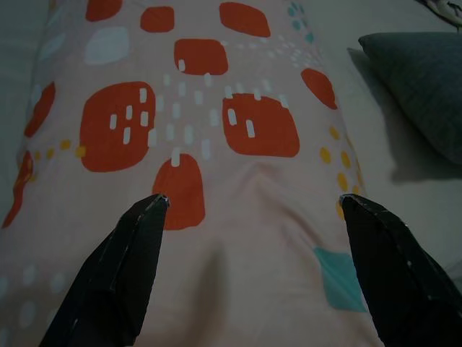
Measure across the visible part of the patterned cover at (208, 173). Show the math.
Real span ≈ 31.5 cm
Opposite edges: (17, 173), (360, 173)
Span in pixels = 360 − 17 = 343 px
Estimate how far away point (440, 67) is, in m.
0.391
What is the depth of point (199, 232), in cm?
20.7
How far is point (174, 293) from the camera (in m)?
0.194
